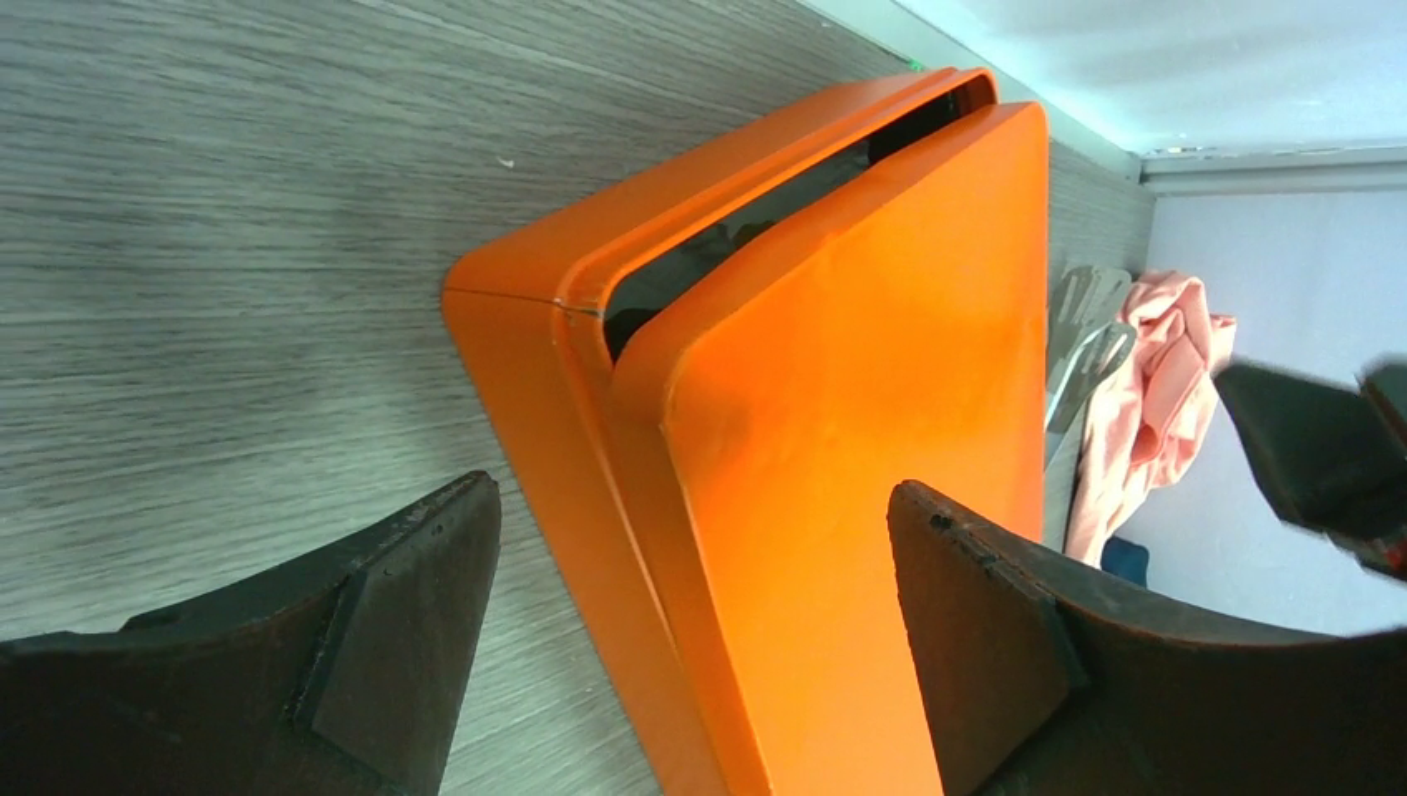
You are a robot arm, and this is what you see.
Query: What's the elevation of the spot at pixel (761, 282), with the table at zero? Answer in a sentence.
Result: Its height is 7.6 cm.
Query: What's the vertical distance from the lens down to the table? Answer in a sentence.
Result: It's 17.4 cm up.
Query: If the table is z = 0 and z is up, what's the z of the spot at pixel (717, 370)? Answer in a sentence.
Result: It's 7.9 cm up.
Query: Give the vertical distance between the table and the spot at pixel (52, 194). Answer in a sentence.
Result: It's 0.0 cm up.
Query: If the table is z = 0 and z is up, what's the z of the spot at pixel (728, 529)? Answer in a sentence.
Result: Its height is 7.8 cm.
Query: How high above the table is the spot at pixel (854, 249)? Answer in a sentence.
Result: It's 7.8 cm up.
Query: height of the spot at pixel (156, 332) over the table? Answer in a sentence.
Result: It's 0.0 cm up.
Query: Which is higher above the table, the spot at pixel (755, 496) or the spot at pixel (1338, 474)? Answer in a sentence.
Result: It's the spot at pixel (1338, 474).
